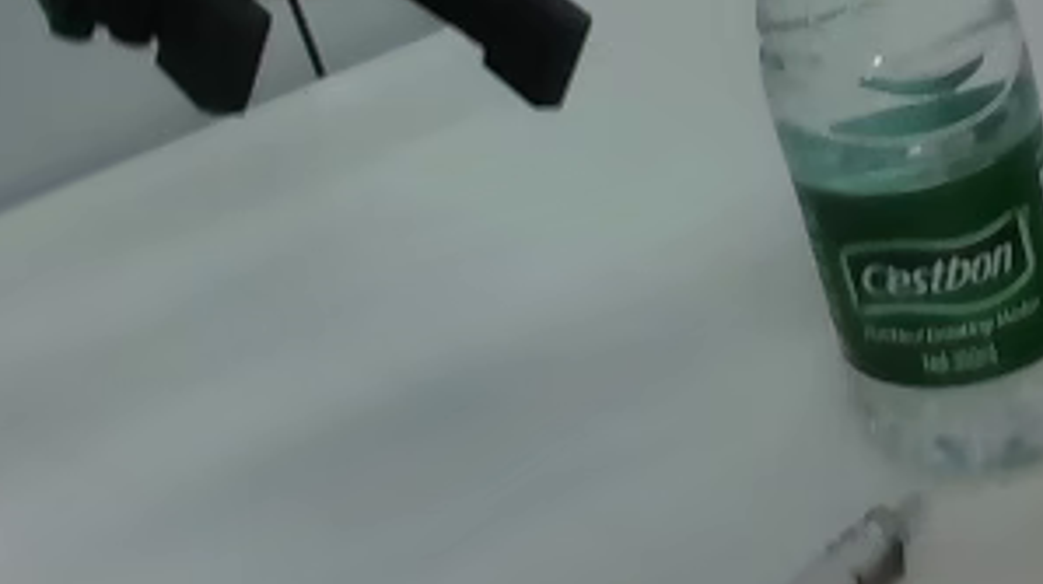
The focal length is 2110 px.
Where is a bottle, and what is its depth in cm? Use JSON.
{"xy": [901, 96], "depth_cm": 46.7}
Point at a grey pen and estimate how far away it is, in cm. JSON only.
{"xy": [862, 561], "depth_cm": 47.7}
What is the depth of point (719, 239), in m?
0.65
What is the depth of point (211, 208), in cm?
80.7
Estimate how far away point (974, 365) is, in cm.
48.7
